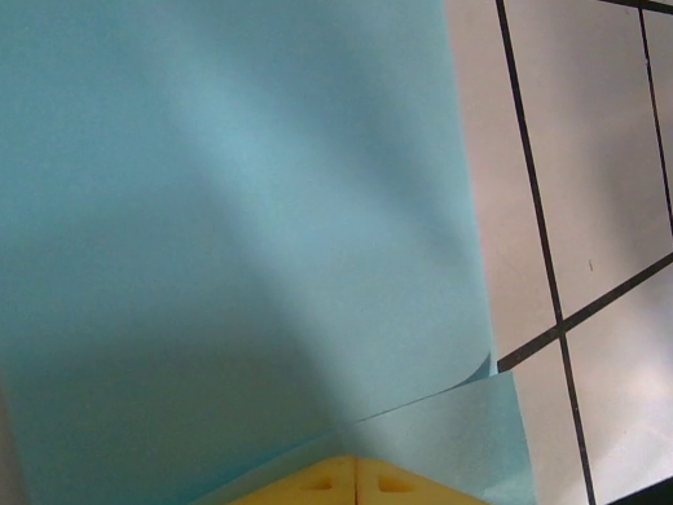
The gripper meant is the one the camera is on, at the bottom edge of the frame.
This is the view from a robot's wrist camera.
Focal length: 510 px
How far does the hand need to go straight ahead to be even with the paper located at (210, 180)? Something like 1.4 cm.
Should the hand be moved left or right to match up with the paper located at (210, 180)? I'm going with left.
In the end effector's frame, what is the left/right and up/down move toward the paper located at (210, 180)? Move the gripper 2.3 cm left and 5.3 cm up.
